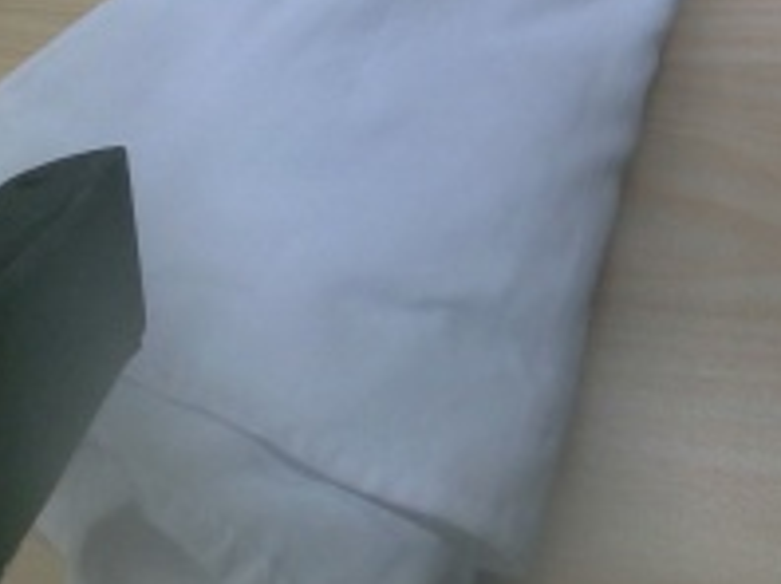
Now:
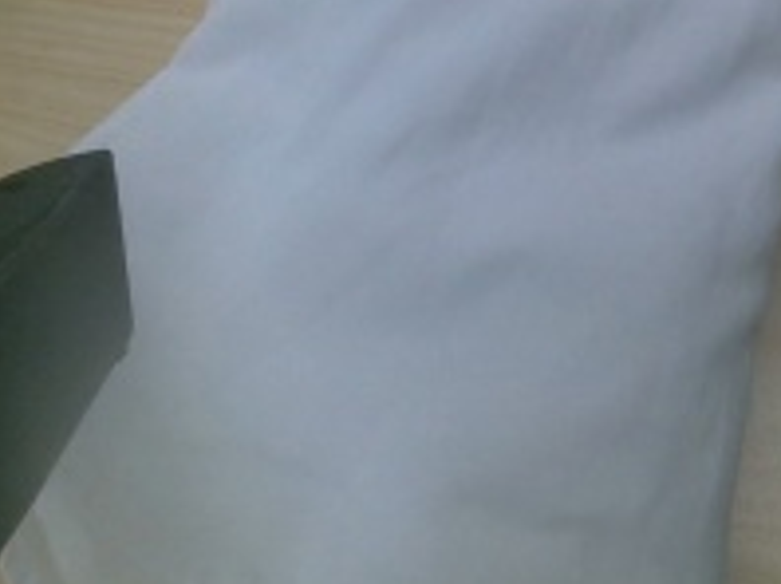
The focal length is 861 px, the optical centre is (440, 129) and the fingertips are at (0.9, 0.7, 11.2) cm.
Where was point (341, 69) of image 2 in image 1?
out of view
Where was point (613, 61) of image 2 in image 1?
out of view
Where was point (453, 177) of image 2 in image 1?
[357, 61]
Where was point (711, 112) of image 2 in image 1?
[590, 3]
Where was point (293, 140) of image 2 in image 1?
[220, 40]
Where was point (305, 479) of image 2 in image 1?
[223, 287]
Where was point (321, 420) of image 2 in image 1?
[238, 245]
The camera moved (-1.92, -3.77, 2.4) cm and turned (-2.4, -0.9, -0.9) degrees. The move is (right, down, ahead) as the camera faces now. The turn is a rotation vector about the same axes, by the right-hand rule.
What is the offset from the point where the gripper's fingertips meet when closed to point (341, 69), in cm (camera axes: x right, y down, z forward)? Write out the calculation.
Same point in image 1: out of view, so can't triangulate
Depth ≈ 21.6 cm
Right of the camera = (x - centre x) * depth / focal length = (341 - 440) * 21.6 / 861 = -2.5 cm
Down from the camera = (y - centre y) * depth / focal length = (69 - 129) * 21.6 / 861 = -1.5 cm
Offset = (right, down, depth) - fingertips = (-2.5, -1.5, 21.6) - (0.9, 0.7, 11.2) = (-3.4, -2.2, 10.4) cm
Would closing now pinch that exact spot? no
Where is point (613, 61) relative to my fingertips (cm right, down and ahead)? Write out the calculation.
Same point in image 1: out of view, so can't triangulate
Depth ≈ 20.3 cm
Right of the camera = (x - centre x) * depth / focal length = (613 - 440) * 20.3 / 861 = 4.1 cm
Down from the camera = (y - centre y) * depth / focal length = (61 - 129) * 20.3 / 861 = -1.6 cm
Offset = (right, down, depth) - fingertips = (4.1, -1.6, 20.3) - (0.9, 0.7, 11.2) = (3.2, -2.3, 9.1) cm
Would closing now pinch that exact spot? no
